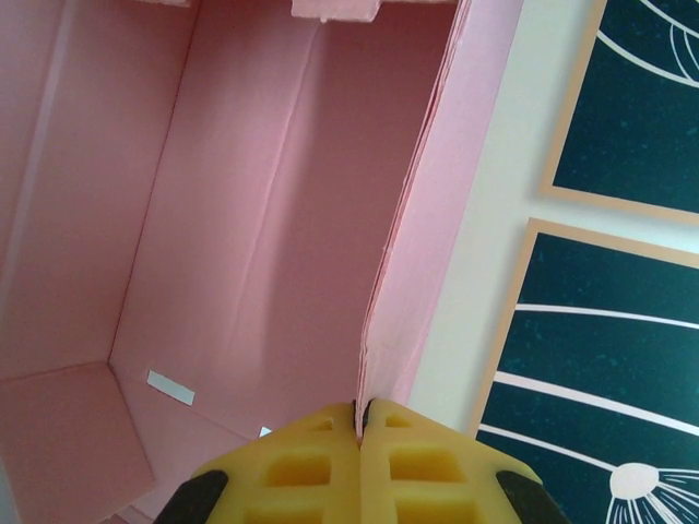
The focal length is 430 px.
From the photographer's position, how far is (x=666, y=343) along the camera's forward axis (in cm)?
36.0

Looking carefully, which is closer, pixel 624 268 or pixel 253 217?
pixel 253 217

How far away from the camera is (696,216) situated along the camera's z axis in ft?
1.13

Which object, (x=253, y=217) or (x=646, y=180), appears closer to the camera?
(x=253, y=217)

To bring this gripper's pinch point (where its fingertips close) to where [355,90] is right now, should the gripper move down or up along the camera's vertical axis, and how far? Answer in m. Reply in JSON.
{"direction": "up", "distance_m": 0.087}

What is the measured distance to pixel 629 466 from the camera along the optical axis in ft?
1.24

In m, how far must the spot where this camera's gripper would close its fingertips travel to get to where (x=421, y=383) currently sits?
0.37

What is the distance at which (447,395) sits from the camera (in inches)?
17.27

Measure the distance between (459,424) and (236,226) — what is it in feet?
1.22

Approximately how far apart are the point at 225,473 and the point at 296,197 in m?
0.09

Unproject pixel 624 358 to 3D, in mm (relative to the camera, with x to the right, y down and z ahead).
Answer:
(240, 80, 373)

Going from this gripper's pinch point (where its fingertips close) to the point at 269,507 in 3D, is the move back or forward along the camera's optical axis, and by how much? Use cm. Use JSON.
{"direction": "back", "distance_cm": 3.5}

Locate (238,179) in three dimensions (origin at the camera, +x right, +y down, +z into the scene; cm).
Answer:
(-3.7, -2.9, 14.4)

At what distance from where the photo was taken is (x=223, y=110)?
0.478 ft

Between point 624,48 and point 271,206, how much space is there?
14.60 inches

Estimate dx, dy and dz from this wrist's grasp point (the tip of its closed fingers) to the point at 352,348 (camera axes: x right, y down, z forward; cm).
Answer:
(-0.1, -1.0, 3.6)

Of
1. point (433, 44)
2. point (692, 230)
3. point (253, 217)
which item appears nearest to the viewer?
point (433, 44)

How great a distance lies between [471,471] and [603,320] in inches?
14.84

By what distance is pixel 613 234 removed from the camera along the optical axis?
0.37 meters

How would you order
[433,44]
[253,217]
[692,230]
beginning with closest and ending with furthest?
[433,44] < [253,217] < [692,230]

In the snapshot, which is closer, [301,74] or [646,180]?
[301,74]

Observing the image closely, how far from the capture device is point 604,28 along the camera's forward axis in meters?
0.36

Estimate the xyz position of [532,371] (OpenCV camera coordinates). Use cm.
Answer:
(17.3, 9.9, 40.4)

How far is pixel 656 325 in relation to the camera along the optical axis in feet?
1.19

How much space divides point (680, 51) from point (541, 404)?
1.046 ft

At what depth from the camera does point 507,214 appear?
402 mm

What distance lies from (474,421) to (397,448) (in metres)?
0.40
